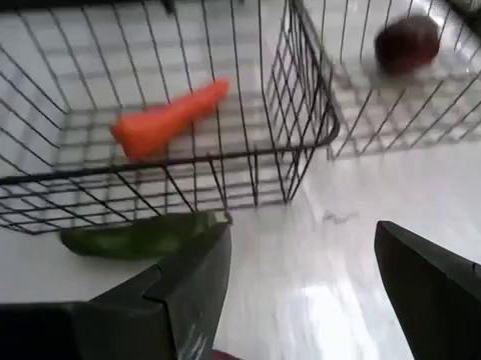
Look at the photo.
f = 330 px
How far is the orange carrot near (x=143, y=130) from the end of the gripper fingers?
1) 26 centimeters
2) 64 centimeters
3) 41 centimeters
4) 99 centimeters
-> 1) 26 centimeters
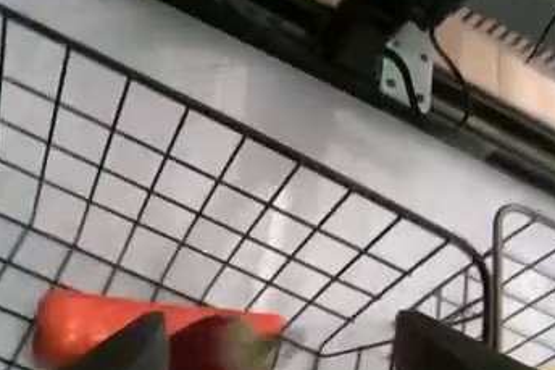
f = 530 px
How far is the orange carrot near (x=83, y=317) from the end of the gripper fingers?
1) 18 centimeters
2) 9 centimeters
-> 1) 18 centimeters
